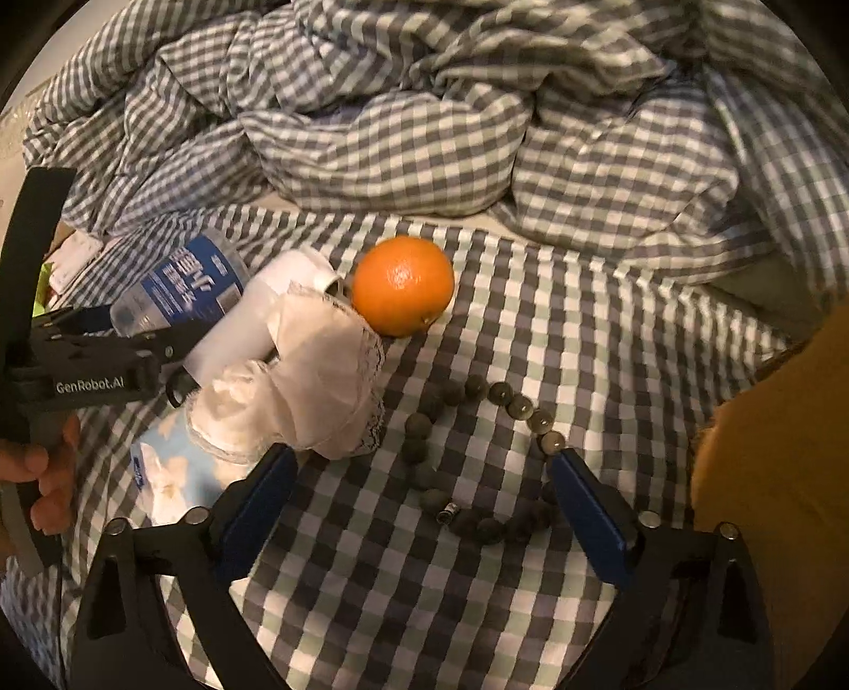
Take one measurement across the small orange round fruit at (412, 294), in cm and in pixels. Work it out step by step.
Physical span ≈ 4.9 cm
Edge pixels: (369, 251), (436, 318)
Apparent span = √((436 − 369)² + (318 − 251)²) = 95 px
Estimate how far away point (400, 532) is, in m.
0.120
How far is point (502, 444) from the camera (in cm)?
14.3
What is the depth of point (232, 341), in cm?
14.8
